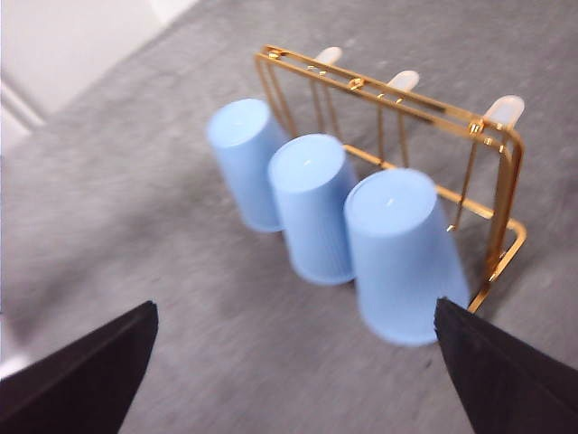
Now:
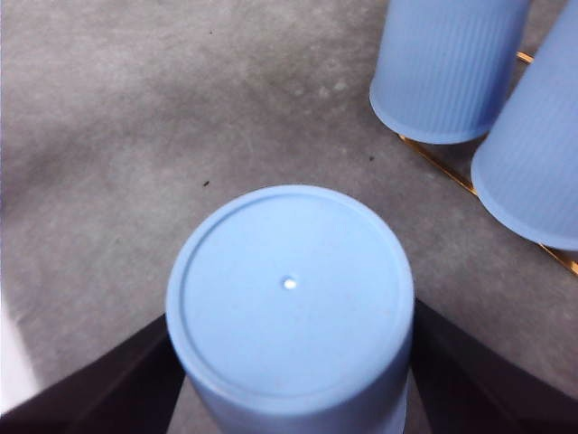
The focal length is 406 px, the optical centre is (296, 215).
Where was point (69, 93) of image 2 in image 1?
[65, 235]
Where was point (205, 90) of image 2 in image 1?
[152, 215]
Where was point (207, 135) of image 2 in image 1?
[154, 246]
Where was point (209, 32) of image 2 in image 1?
[152, 170]
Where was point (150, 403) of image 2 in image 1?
on the gripper
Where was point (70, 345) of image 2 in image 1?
hidden
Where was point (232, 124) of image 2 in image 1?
[170, 235]
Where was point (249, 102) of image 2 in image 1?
[180, 217]
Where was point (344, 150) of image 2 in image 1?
[239, 239]
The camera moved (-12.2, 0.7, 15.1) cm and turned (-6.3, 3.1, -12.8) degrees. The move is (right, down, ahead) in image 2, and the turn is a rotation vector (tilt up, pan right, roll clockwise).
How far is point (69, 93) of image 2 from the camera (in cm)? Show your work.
Match in image 1: (65, 235)
Lens distortion: small
Corrected for the turn = (65, 235) rotated by (6.3, -3.1, 12.8) degrees = (40, 134)
Parallax in y = 134 - 93 = 41 px
Pixels from centre = 134 - 215 = -81 px
Depth = (focal length × move down - pixels from centre × move ahead) / parallax = (406 × 0.7 - (-81) × 15.1) / 41 = (284.2 - (-1223.1)) / 41 = 1507.3 / 41 = 36.8 cm
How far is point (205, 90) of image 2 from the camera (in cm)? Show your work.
Match in image 1: (152, 215)
Lens distortion: small
Corrected for the turn = (152, 215) rotated by (6.3, -3.1, 12.8) degrees = (134, 135)
Parallax in x = 134 - 205 = -71 px
Pixels from centre = 134 - 296 = -162 px
Depth = (focal length × move right - pixels from centre × move ahead) / parallax = (406 × (-12.2) - (-162) × 15.1) / (-71) = (-4953.2 - (-2446.2)) / (-71) = -2507 / (-71) = 35.3 cm
